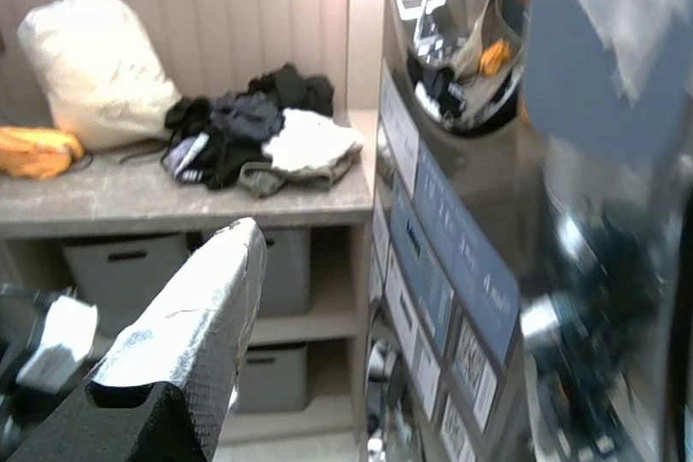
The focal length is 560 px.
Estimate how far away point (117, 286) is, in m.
1.234
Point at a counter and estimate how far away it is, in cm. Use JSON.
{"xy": [134, 196], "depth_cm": 113.8}
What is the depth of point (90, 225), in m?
1.086
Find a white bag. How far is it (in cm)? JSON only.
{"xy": [98, 68], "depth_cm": 117.4}
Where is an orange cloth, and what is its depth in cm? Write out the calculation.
Position in the image: (11, 152)
Endpoints: (10, 175), (11, 125)
Apparent span = sqrt((11 - 10)^2 + (175 - 125)^2) = 50 px
Actual span: about 10.2 cm
Distance = focal length * actual span / apparent span = 560 * 10.2 / 50 = 114.2 cm
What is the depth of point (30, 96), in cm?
135.1
